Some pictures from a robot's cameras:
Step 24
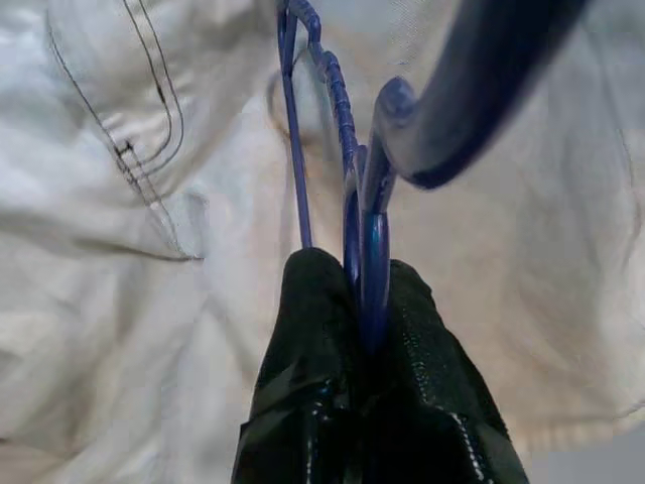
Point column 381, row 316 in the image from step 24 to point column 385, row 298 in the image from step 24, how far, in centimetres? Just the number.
0.3

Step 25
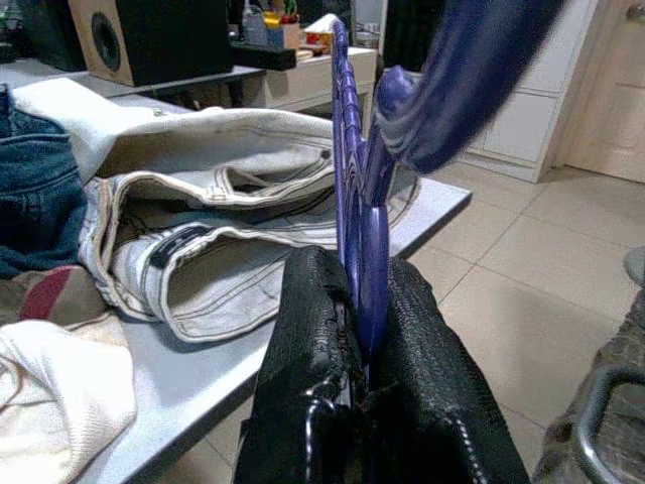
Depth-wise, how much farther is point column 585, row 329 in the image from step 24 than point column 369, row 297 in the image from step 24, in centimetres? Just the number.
16.8

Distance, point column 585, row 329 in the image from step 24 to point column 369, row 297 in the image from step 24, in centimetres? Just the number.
22.5

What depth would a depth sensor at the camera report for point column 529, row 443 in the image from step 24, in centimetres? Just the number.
19.9

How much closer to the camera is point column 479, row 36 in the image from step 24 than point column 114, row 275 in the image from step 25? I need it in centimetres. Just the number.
22.0

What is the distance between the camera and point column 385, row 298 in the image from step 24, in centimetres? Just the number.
6.8

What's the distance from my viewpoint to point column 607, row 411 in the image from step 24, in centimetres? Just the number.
21.0

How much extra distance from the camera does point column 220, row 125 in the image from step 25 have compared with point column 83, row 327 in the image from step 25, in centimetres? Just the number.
6.9

